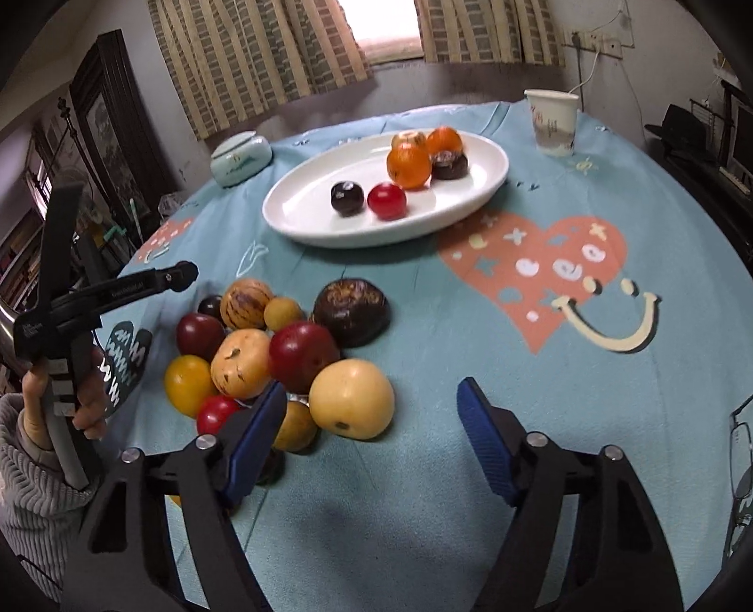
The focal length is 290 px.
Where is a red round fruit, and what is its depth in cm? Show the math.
Location: (388, 200)
Endpoints: (367, 201), (406, 201)
Span in pixels = 406 - 367 = 39 px
Actual span ~ 3.3 cm
Distance = focal length * actual span / span in pixels = 290 * 3.3 / 39 = 24.5 cm
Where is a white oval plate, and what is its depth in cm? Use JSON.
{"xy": [296, 209], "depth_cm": 29.8}
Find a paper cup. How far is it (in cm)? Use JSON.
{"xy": [553, 109], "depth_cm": 23.0}
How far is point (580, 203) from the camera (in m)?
0.201
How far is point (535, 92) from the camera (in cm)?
24.8
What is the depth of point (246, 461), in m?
0.069
